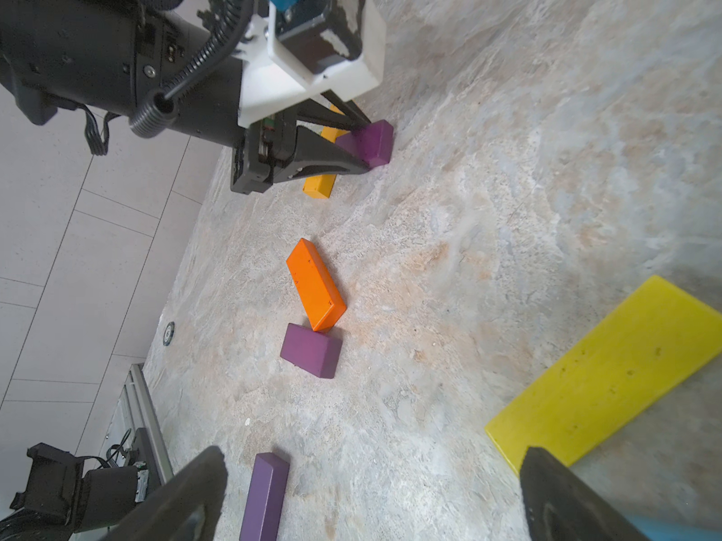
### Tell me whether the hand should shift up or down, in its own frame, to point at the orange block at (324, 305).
Down

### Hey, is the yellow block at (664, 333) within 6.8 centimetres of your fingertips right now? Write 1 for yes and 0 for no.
0

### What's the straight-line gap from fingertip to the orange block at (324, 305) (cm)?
15.9 centimetres

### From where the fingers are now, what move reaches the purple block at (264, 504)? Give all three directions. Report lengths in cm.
Left 8.4 centimetres, down 15.6 centimetres, forward 7.6 centimetres

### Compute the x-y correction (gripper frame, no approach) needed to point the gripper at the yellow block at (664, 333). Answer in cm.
Right 10.6 centimetres, up 2.4 centimetres

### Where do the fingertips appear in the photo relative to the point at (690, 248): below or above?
Below

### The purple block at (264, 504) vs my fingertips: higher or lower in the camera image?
Lower

